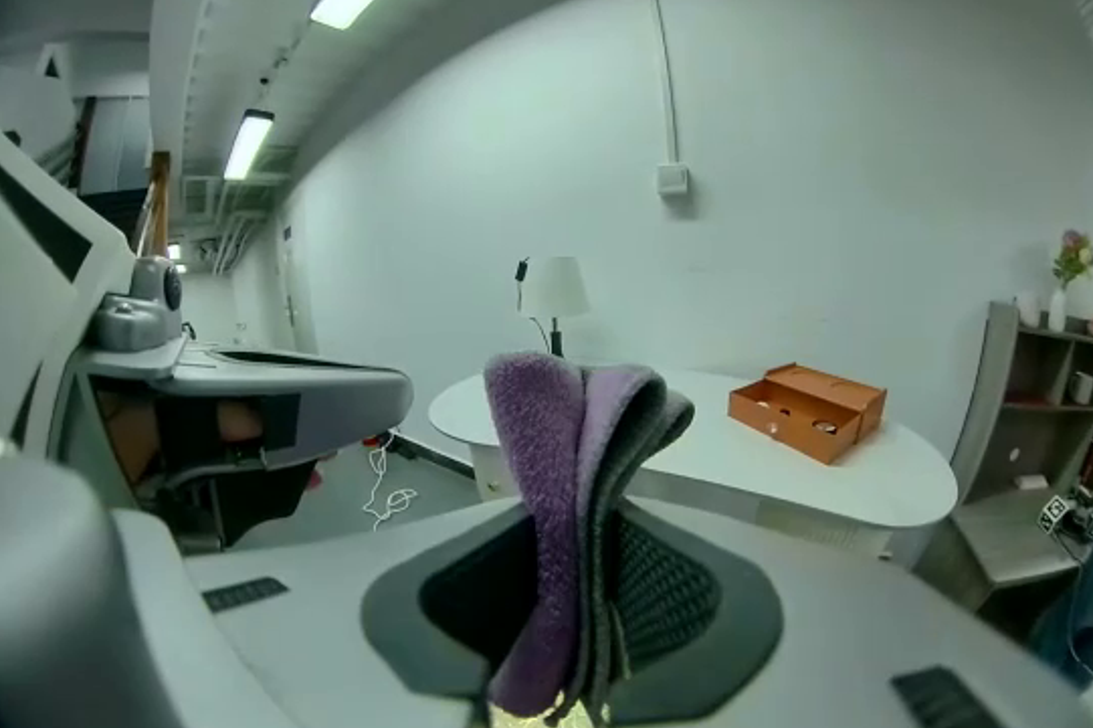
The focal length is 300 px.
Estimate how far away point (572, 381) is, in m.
0.102
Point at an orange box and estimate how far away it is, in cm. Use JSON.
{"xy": [792, 401], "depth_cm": 57.4}
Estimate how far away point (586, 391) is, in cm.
10.4
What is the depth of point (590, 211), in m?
0.975
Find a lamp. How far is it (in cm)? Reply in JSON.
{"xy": [554, 292], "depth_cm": 84.7}
